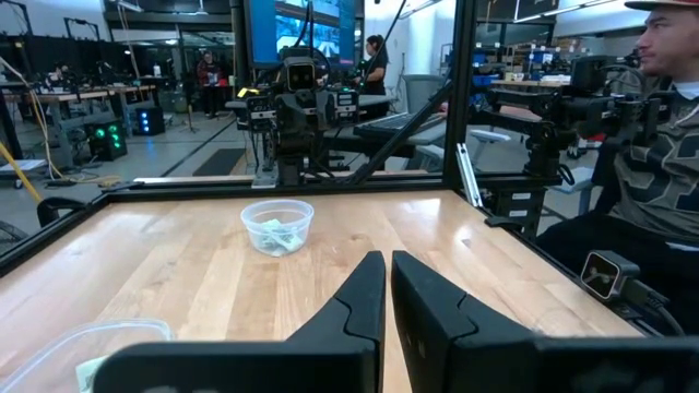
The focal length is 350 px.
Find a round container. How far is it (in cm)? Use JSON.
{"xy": [273, 213], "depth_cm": 57.0}
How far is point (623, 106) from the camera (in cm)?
66.3
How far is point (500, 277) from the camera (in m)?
0.461
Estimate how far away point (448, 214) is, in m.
0.666
